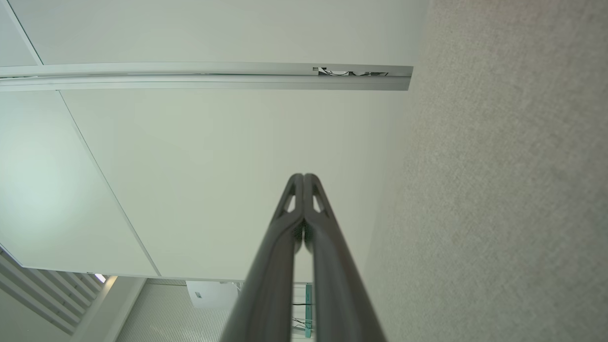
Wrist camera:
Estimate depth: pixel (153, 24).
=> 22.5 inches
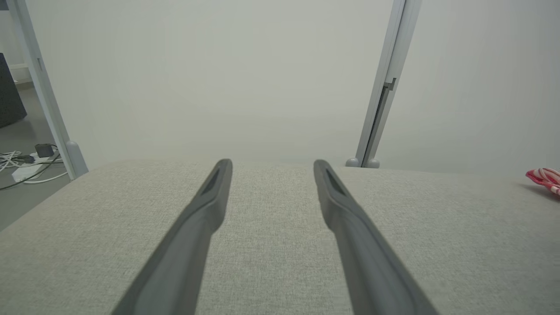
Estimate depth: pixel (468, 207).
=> 12.4 inches
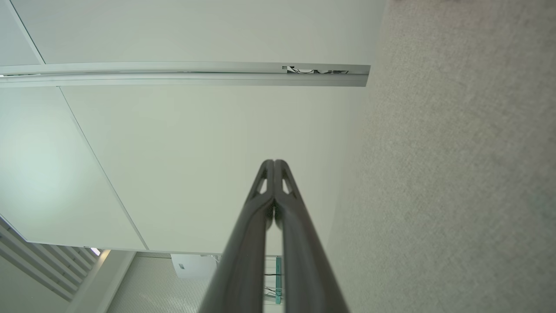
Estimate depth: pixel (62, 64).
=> 25.2 inches
